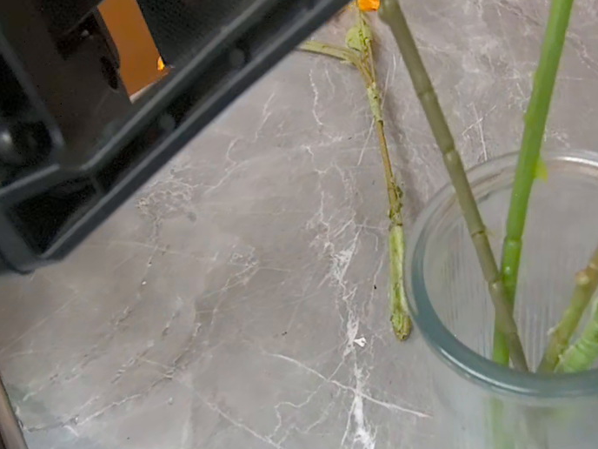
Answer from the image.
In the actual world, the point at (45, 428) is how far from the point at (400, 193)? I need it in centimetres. It comes to 28.1 centimetres.
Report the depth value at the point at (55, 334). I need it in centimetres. I'd say 45.8 centimetres.
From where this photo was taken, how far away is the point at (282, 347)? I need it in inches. The depth is 15.1 inches.
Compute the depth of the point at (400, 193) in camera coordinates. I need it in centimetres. 43.3 centimetres or so.
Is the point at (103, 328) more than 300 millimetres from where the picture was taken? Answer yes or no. Yes
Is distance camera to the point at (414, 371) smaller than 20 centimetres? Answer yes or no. No
